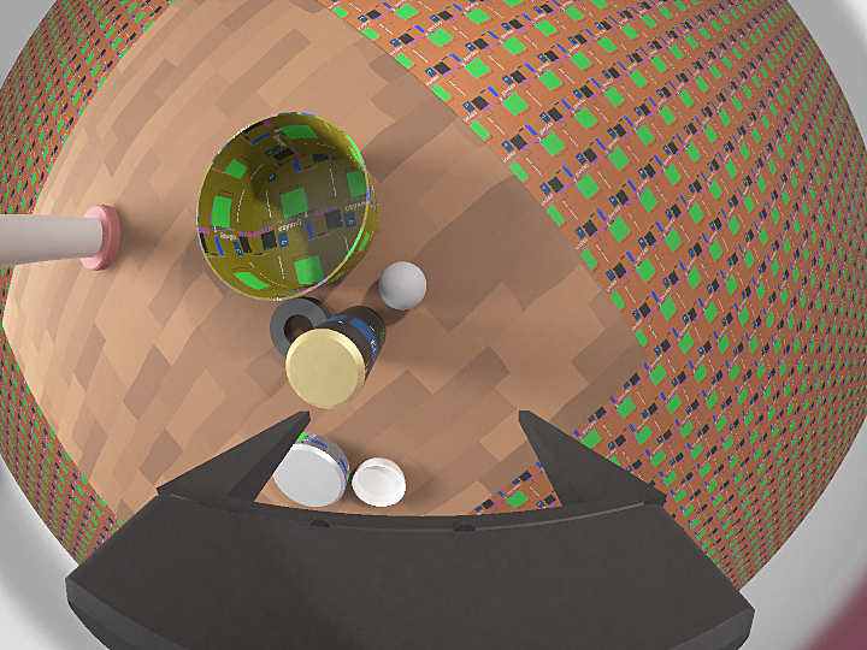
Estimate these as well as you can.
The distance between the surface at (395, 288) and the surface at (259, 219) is 0.166 m.
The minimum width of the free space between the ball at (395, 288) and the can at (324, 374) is 0.016 m.
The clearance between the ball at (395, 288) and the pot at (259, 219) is 0.024 m.
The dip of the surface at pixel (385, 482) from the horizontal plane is 0 degrees.
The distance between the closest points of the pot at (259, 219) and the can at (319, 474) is 0.157 m.
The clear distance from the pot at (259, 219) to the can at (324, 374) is 0.024 m.
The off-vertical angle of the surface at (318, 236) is 90 degrees.
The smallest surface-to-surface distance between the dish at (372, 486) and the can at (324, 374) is 0.113 m.
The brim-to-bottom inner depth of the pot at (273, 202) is 0.089 m.
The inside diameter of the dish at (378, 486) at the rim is 0.055 m.
